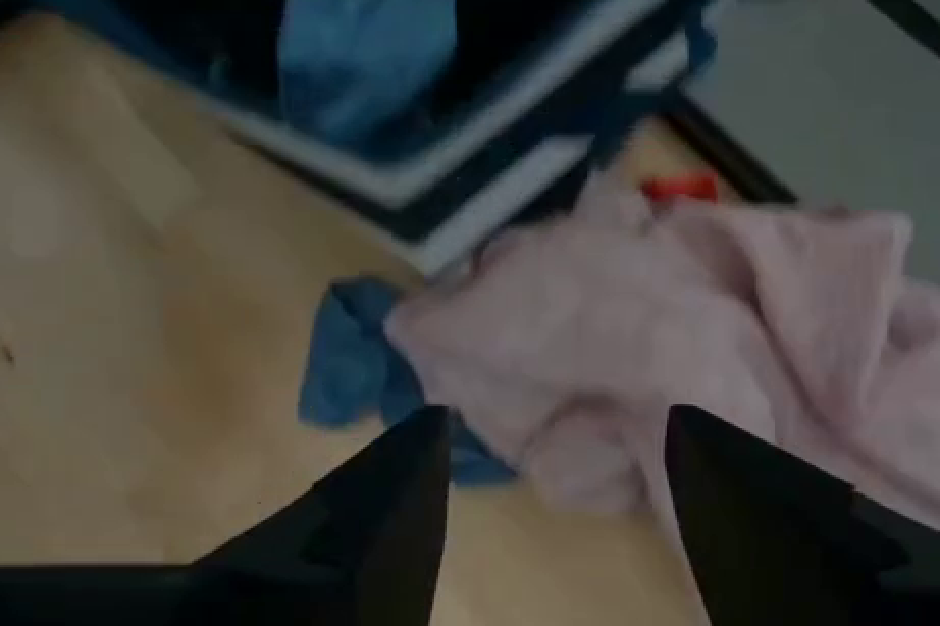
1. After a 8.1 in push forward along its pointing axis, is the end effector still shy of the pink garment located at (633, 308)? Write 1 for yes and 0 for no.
1
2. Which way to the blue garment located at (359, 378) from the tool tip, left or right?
left
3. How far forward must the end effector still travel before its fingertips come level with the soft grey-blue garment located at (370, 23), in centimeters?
16.8 cm
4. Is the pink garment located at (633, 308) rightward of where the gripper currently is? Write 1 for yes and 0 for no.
1
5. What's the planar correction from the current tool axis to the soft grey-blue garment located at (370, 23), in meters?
0.057 m to the left, 0.072 m up
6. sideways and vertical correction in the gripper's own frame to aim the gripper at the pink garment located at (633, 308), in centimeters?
6.7 cm to the right, 7.2 cm down
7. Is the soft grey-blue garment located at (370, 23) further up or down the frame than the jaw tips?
up
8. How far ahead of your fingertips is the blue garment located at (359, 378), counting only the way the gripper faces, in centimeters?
30.1 cm
